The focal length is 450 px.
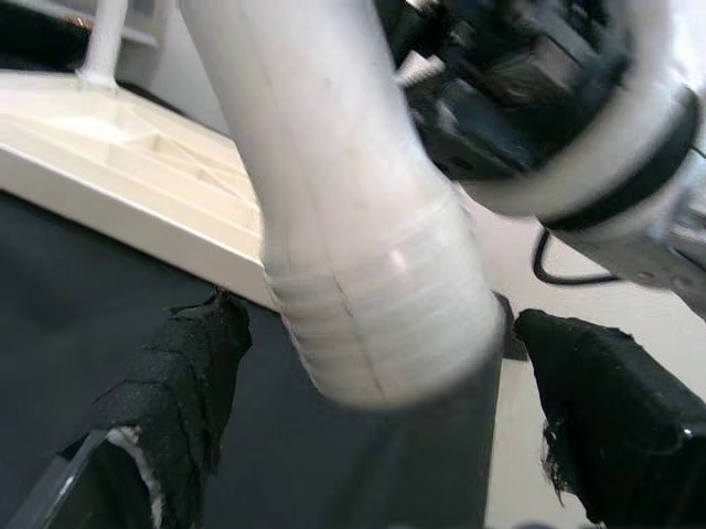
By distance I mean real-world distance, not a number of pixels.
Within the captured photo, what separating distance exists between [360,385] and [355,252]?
29 millimetres

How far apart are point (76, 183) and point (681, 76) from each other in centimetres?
37.3

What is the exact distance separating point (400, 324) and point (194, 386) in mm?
39

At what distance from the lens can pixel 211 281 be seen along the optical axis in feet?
1.173

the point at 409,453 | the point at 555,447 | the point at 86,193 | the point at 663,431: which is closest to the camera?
the point at 663,431

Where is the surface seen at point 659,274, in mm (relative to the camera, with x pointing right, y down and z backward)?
(102, 4, -151)

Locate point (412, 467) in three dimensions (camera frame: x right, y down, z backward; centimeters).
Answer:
(3.3, 13.1, -28.1)

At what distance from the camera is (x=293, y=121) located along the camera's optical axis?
82mm

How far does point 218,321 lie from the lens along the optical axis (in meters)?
0.086

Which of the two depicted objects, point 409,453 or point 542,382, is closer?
point 542,382

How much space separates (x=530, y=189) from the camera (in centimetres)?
11.4

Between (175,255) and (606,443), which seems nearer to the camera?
(606,443)

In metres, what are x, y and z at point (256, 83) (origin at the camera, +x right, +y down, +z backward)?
(-0.019, -0.033, -0.082)

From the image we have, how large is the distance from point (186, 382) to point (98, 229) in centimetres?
33.4

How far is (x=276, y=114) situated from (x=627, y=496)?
0.085 meters

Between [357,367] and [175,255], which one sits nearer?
[357,367]

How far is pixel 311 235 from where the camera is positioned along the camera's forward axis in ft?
0.282

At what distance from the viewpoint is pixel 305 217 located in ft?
0.281

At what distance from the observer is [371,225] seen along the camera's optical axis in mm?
81

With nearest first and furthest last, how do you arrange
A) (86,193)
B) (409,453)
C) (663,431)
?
(663,431) < (409,453) < (86,193)

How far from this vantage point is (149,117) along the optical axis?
0.591 metres

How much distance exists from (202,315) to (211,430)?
0.021m

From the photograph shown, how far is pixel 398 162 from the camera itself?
0.279 feet
